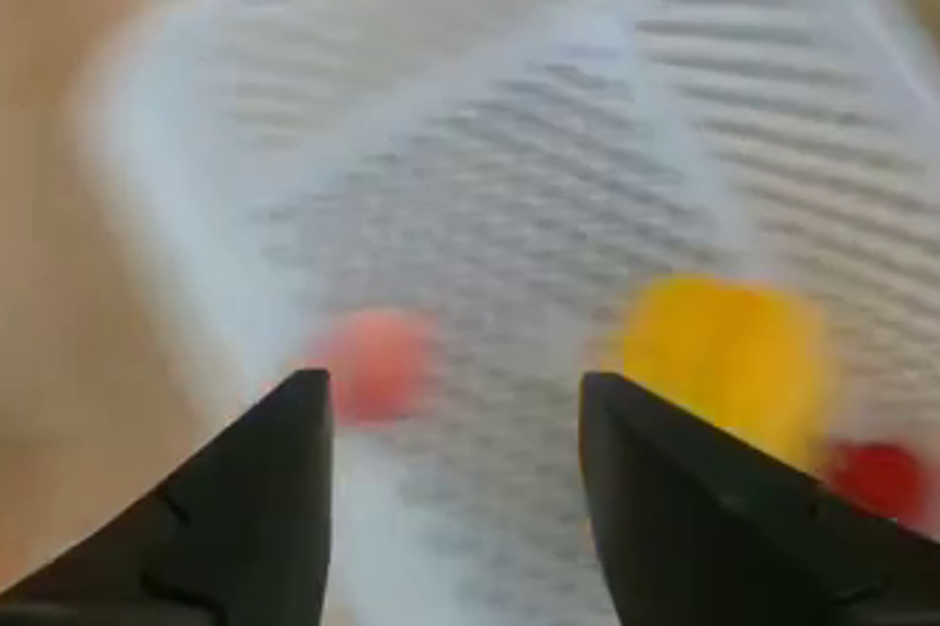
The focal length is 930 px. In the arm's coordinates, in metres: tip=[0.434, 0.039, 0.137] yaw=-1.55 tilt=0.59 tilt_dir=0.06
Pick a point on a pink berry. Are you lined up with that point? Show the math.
Pink berry: pixel (383, 359)
Spot straight below the gripper: (447, 443)
Gap right in the image ~ -0.017 m
Gap up in the image ~ 0.021 m
Image right, in the arm's axes = (cos(yaw), sin(yaw)) = (cos(-1.55), sin(-1.55)) = (0.021, -1.000)
Image up, in the arm's axes = (-sin(yaw), cos(yaw)) = (1.000, 0.021)
Move = gap right * image right + gap up * image up = -0.017 * (0.021, -1.000) + 0.021 * (1.000, 0.021) = (0.021, 0.017) m
Goal = tip + move = (0.434, 0.039) + (0.021, 0.017) = (0.455, 0.056) m
Distance to move = sqrt(0.021**2 + 0.017**2) = 0.027 m
Lined up (within 0.02 m)? 0.027 >= 0.02, so no
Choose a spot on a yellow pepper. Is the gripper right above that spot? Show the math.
Yellow pepper: pixel (724, 357)
Spot straight below the gripper: (447, 443)
Gap right in the image ~ 0.065 m
Gap up in the image ~ 0.020 m
Image right, in the arm's axes = (cos(yaw), sin(yaw)) = (cos(-1.55), sin(-1.55)) = (0.021, -1.000)
Image up, in the arm's axes = (-sin(yaw), cos(yaw)) = (1.000, 0.021)
Move = gap right * image right + gap up * image up = 0.065 * (0.021, -1.000) + 0.020 * (1.000, 0.021) = (0.021, -0.065) m
Goal = tip + move = (0.434, 0.039) + (0.021, -0.065) = (0.455, -0.026) m
Distance to move = sqrt(0.021**2 + (-0.065)**2) = 0.068 m
Lined up (within 0.02 m)? 0.068 >= 0.02, so no
